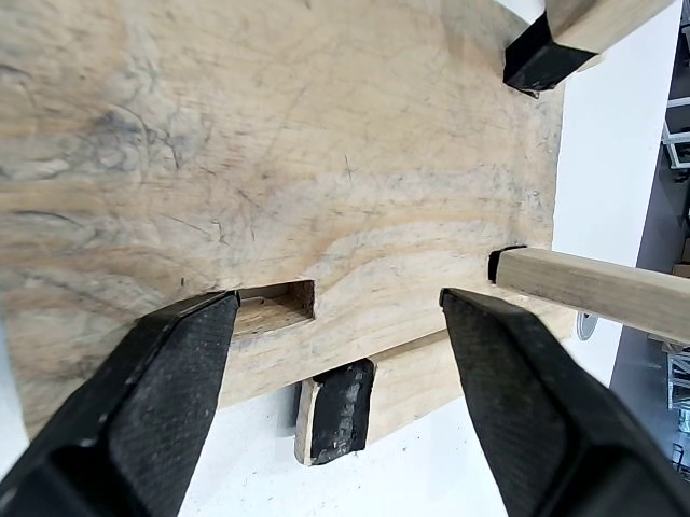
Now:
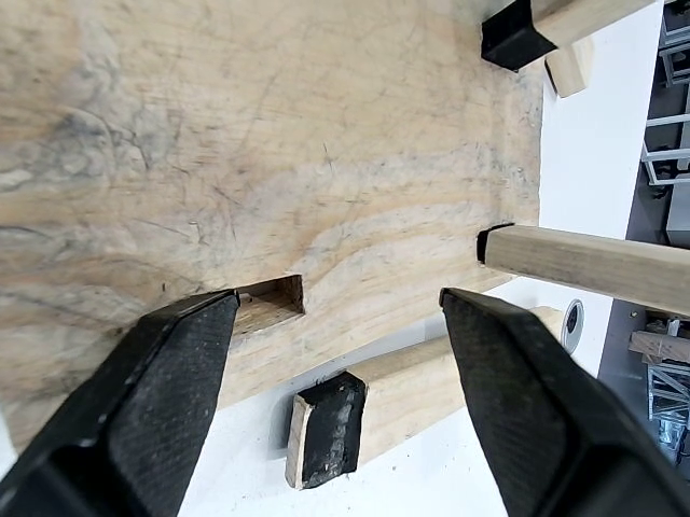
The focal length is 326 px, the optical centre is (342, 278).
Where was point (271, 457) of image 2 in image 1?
[280, 434]
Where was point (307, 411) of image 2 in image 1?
[315, 390]
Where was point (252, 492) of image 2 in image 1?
[262, 469]
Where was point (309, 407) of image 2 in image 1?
[317, 385]
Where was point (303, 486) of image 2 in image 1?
[312, 462]
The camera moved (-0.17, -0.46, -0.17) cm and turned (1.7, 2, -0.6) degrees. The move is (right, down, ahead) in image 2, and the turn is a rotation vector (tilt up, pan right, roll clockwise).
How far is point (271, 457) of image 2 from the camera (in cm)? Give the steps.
Match in image 1: (280, 434)
Lens distortion: small
With the camera's turn undone = (280, 434) rotated by (-1.7, -2, 0.6) degrees = (265, 447)
Disparity in y = 447 - 457 = -10 px
Pixels from centre = 447 - 278 = 169 px
Depth = (focal length * move down - pixels from centre * move ahead) / disparity = (326 * (-0.46) - 169 * (-0.17)) / (-10) = (-149.96 - (-28.73)) / (-10) = -121.23 / (-10) = 12.1 cm
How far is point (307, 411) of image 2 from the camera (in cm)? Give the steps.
Match in image 1: (315, 390)
Lens distortion: small
With the camera's turn undone = (315, 390) rotated by (-1.7, -2, 0.6) degrees = (302, 401)
Disparity in y = 401 - 411 = -10 px
Pixels from centre = 401 - 278 = 123 px
Depth = (focal length * move down - pixels from centre * move ahead) / disparity = (326 * (-0.46) - 123 * (-0.17)) / (-10) = (-149.96 - (-20.91)) / (-10) = -129.05 / (-10) = 12.9 cm
